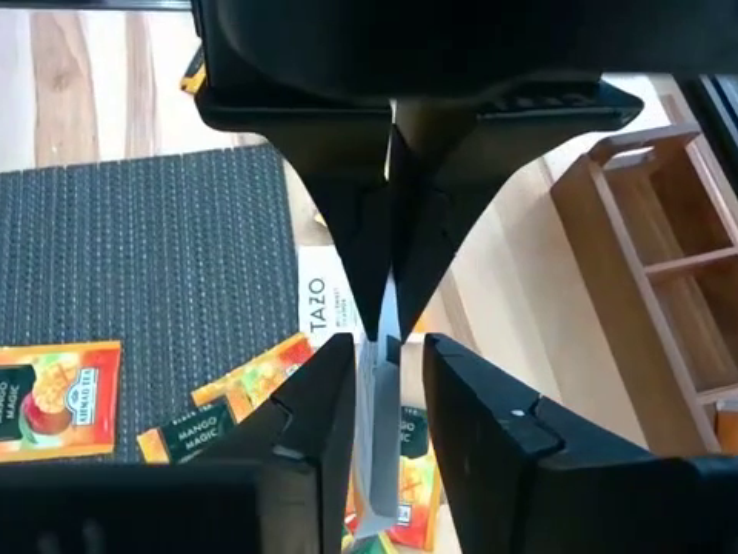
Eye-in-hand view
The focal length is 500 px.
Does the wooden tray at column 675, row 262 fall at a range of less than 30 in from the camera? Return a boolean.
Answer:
true
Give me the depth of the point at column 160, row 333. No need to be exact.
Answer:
From the viewpoint of this photo, the point at column 160, row 333 is 12 in away.
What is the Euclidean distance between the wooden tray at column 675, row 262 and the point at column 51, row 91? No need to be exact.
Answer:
As the crow flies, the wooden tray at column 675, row 262 to the point at column 51, row 91 is 17 in.
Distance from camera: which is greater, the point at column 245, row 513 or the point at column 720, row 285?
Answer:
Checking the point at column 245, row 513 against the point at column 720, row 285, the farther from the camera turns out to be the point at column 720, row 285.
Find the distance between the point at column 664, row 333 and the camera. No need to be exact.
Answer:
The camera's distance to the point at column 664, row 333 comes out to 11 in.
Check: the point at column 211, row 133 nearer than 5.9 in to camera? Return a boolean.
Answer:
false
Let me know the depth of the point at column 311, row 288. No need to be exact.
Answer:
The scene depth at the point at column 311, row 288 is 12 in.
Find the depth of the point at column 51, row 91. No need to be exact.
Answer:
The point at column 51, row 91 lies at roughly 13 in from the camera.
